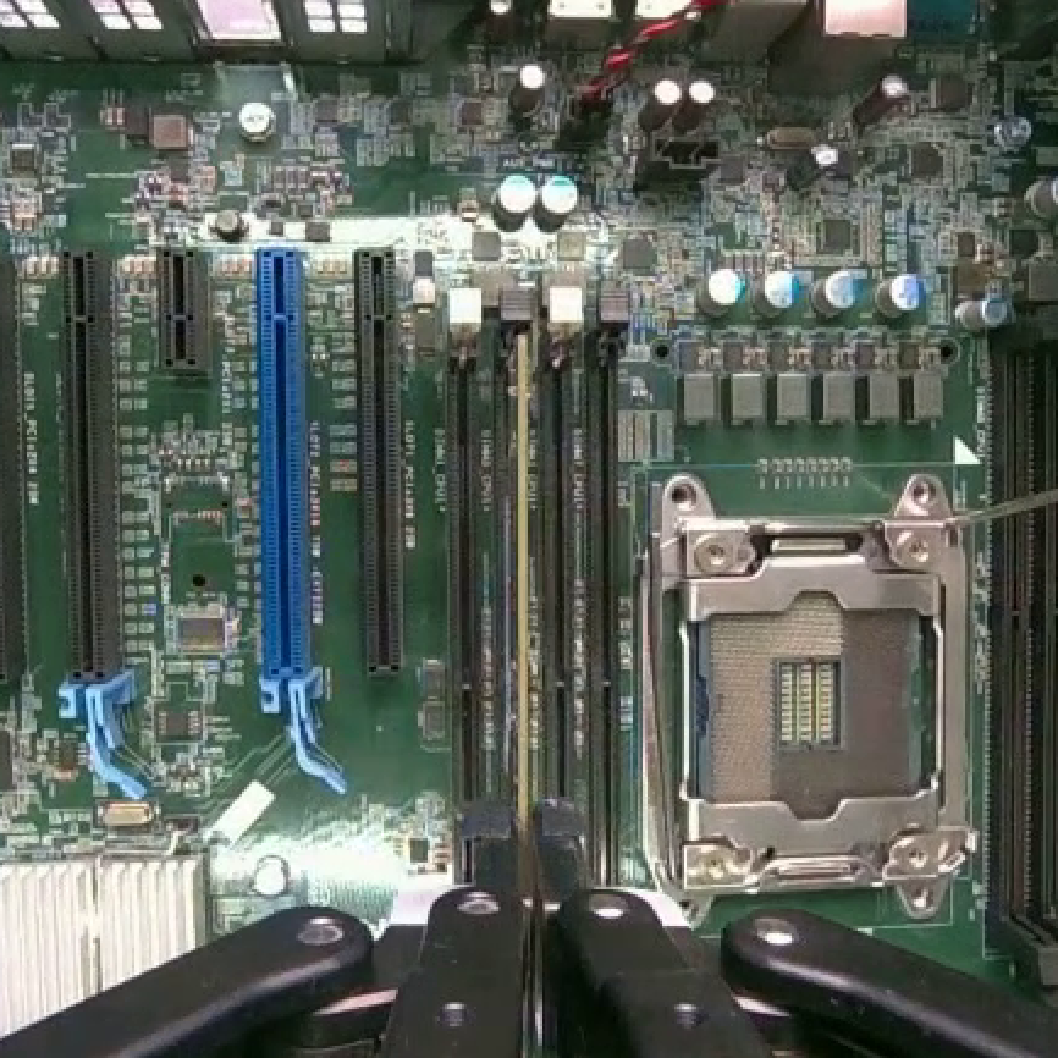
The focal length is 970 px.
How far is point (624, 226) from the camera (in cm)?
21.4
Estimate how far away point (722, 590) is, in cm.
21.2
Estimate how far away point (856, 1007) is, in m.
0.09
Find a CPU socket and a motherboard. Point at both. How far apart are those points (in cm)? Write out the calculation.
CPU socket: at (809, 687), depth ≈ 21.7 cm
Motherboard: at (431, 438), depth ≈ 21.2 cm
Offset across the image ≈ 10.2 cm
Depth offset = 21.7 - 21.2 = 0.5 cm
Total distance = √(offset across the image² + depth offset²) = √(10.2² + 0.5²) = 10.2 cm
